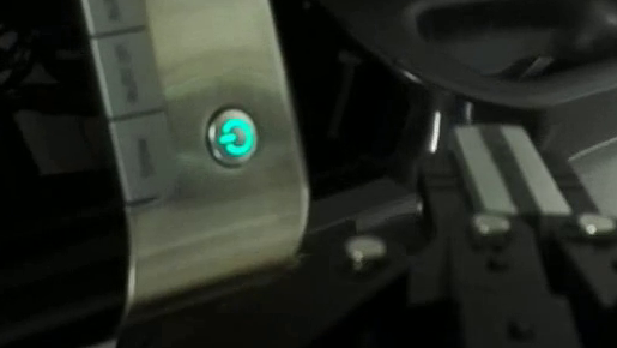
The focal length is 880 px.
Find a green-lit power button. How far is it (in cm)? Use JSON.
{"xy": [233, 136], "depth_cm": 18.2}
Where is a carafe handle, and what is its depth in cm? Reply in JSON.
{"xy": [533, 33], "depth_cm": 28.1}
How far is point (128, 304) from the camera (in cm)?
17.1
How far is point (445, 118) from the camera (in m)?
0.210
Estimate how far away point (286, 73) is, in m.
0.194
